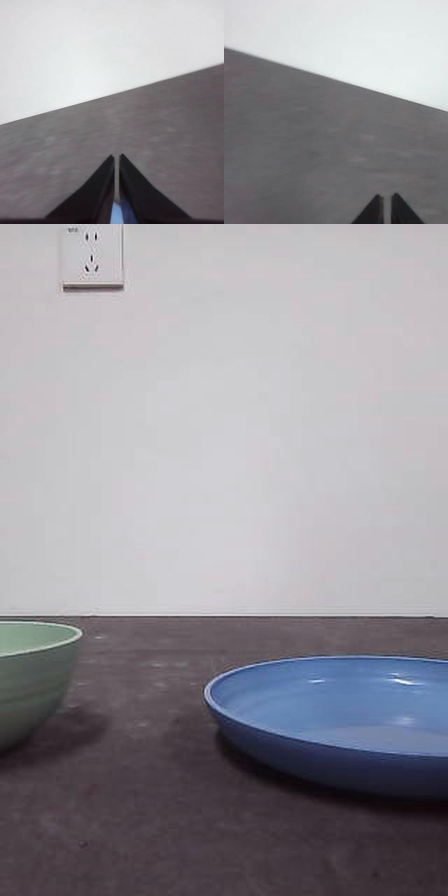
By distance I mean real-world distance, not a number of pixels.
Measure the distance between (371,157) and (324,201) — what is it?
0.143 metres

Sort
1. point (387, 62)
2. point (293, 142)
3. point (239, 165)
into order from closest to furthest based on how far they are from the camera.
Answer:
point (239, 165), point (293, 142), point (387, 62)

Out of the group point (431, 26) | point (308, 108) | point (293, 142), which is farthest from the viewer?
point (431, 26)

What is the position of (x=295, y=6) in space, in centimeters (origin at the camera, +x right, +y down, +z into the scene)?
(-7.9, -21.4, 70.3)

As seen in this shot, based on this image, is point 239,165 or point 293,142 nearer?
point 239,165

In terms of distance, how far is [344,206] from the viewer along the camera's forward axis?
46.4 cm

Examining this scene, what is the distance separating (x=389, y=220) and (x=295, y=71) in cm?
41.7

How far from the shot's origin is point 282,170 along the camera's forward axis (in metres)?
0.493

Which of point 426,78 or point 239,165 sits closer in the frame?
point 239,165

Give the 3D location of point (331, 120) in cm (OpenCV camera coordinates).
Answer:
(-0.9, 1.6, 63.8)

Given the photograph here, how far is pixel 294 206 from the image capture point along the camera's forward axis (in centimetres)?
44.2

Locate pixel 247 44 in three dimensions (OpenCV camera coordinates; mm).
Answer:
(-185, -144, 750)

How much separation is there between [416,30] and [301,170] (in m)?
0.410

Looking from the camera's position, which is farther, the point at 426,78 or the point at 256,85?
the point at 426,78

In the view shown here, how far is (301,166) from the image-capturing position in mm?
510

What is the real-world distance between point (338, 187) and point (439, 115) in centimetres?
40.1

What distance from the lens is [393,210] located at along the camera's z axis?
0.343 feet

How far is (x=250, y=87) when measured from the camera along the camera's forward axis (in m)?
0.654

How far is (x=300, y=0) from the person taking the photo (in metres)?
0.695

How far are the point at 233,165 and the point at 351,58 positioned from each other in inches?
14.90

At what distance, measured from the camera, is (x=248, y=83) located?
0.663 metres

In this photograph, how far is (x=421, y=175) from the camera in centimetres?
56.9

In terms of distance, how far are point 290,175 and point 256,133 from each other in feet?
0.336
